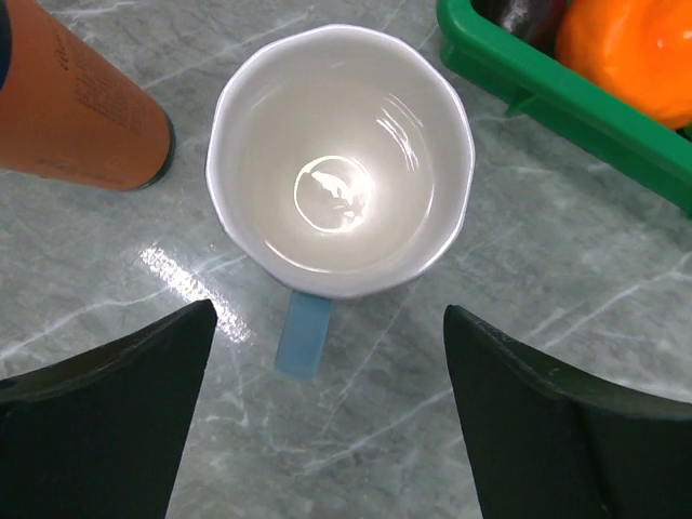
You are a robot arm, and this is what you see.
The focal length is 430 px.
After a left-right flip of the picture, where would the orange bottle at 76,108 sit relative to the mug at 341,162: right or left? right
If the arm picks up the orange bottle at 76,108 and sets it down on the mug at 341,162, is its sideways motion in the image rightward? yes
